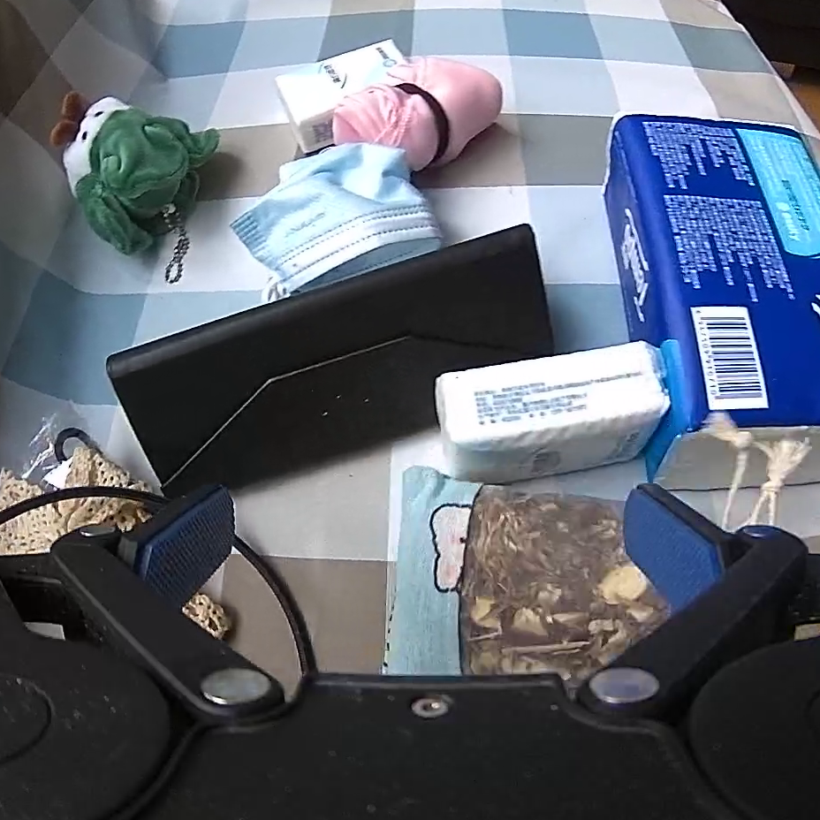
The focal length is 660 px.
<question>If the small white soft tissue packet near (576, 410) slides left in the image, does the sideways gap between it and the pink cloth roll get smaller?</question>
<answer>Yes.</answer>
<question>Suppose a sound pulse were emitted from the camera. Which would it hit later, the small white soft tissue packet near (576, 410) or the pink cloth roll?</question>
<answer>The pink cloth roll.</answer>
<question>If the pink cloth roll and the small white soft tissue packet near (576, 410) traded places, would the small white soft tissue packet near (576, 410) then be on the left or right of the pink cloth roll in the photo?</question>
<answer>Left.</answer>
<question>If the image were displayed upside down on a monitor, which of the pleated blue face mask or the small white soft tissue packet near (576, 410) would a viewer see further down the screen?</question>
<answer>The pleated blue face mask.</answer>
